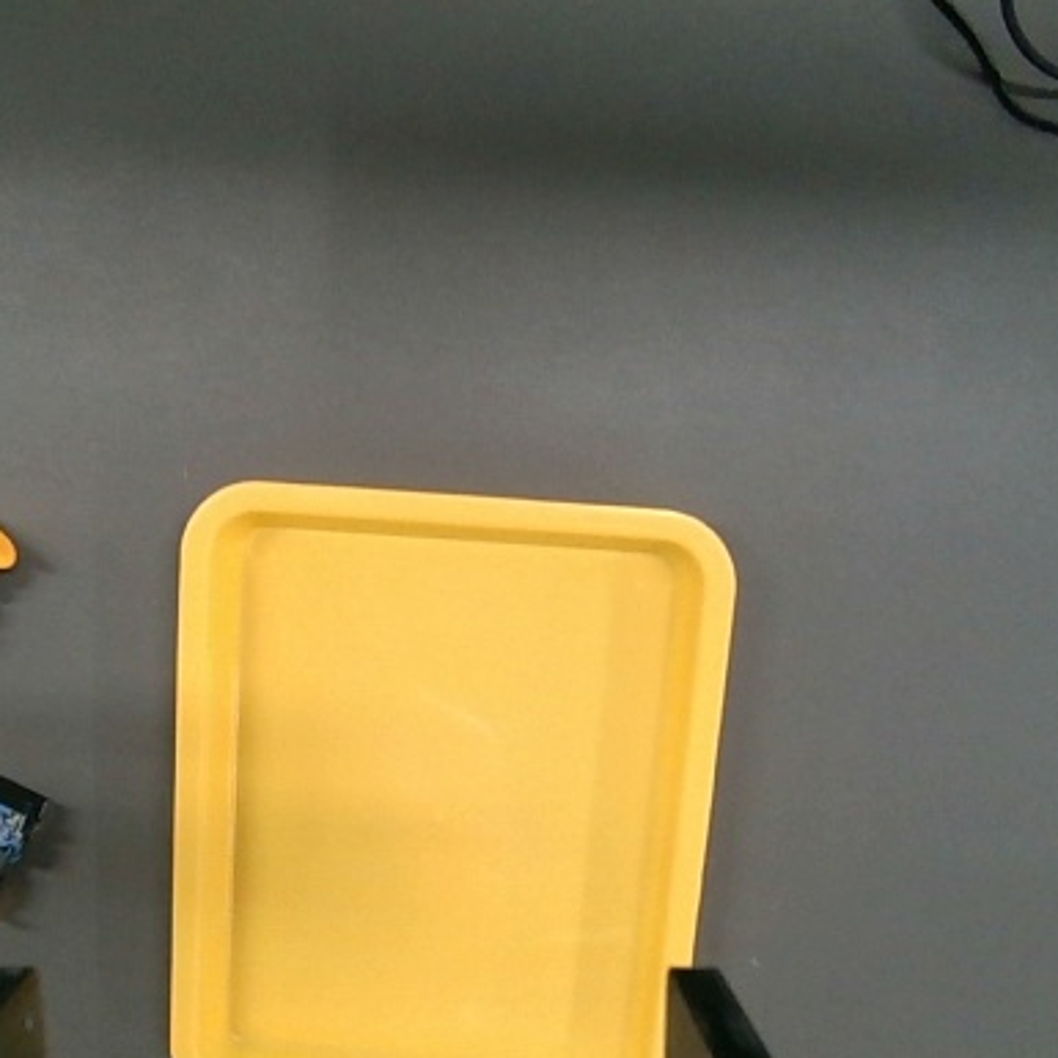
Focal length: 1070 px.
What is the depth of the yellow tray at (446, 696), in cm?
53.3
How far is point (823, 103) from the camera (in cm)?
49.1
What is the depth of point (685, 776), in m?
0.520
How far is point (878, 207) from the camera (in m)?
0.497
